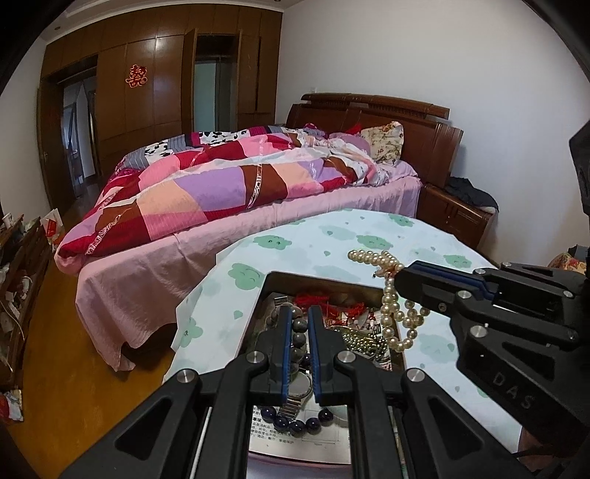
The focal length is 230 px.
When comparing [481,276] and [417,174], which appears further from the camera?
[417,174]

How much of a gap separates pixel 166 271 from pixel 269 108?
10.610 ft

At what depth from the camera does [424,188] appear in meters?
1.333

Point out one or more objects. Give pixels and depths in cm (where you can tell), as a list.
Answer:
- dark bead bracelet (298, 334)
- open jewelry tin (323, 283): 26.2 cm

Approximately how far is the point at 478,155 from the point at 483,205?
1.457 feet

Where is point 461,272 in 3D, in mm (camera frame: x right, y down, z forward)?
(93, 10, 104)

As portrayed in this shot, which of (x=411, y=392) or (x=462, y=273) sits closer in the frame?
(x=411, y=392)

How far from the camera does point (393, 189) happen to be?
122.1 centimetres

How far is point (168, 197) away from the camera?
25.89 inches

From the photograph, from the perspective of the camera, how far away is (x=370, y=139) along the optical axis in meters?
1.495

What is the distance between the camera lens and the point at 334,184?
1055 mm

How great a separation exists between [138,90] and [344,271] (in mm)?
3196

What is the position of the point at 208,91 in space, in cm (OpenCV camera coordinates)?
(-147.5, -268.2, 282.7)

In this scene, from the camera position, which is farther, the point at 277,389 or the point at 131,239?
the point at 131,239

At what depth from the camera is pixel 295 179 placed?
3.097ft

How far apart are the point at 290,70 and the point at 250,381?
356.8 centimetres

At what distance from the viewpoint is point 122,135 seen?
192.3cm

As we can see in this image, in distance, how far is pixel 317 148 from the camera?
4.364 feet
